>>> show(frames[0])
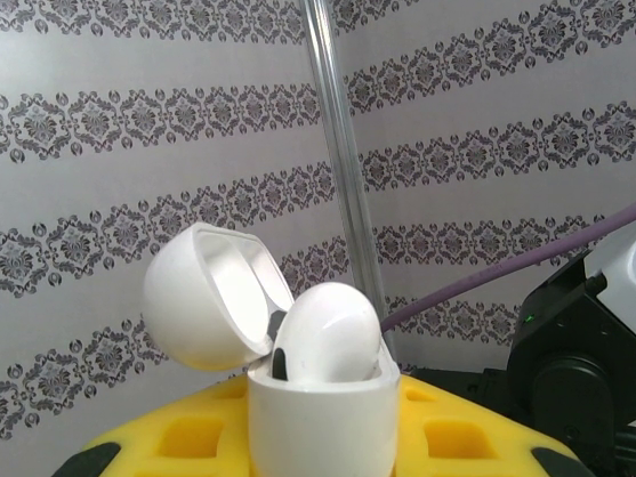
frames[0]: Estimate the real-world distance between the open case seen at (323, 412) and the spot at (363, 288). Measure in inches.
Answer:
30.9 inches
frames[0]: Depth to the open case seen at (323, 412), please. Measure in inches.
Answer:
2.1 inches
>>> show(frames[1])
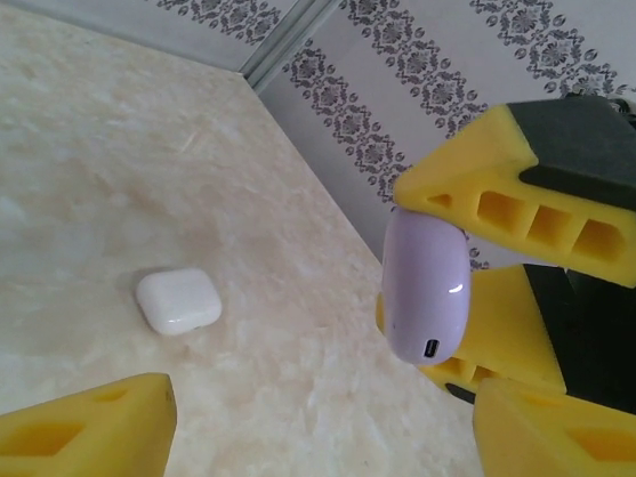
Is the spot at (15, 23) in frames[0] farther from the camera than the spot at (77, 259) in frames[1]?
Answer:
Yes
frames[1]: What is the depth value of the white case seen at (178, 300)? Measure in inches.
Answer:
11.7 inches
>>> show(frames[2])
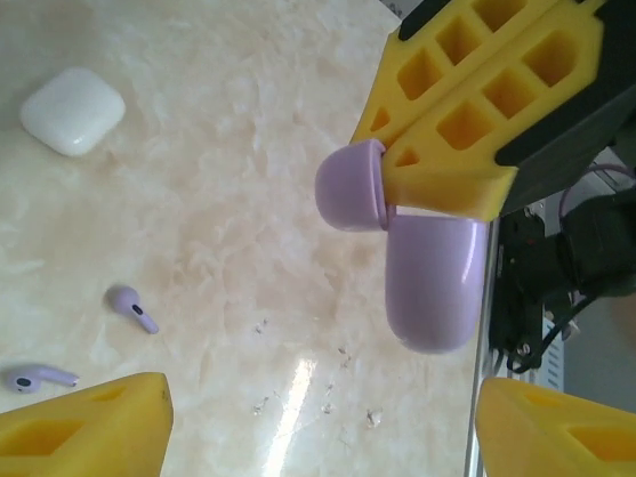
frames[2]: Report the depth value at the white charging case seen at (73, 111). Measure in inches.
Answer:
11.0 inches
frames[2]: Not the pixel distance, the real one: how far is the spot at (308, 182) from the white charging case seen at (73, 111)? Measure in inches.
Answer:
7.2 inches
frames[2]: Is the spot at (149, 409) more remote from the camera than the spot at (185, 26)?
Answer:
No
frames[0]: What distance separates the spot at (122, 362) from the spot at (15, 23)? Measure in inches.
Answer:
15.4 inches
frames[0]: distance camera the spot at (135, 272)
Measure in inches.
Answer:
21.7 inches
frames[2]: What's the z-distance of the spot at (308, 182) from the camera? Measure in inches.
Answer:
15.3 inches
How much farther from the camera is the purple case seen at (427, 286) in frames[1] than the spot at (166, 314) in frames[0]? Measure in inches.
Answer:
2.0 inches
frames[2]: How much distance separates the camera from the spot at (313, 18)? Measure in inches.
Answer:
18.3 inches
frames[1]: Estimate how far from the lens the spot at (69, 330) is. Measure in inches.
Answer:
10.0 inches
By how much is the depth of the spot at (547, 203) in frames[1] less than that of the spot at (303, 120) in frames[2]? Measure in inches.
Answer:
12.0 inches
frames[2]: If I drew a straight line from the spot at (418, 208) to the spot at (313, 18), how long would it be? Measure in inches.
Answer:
16.1 inches
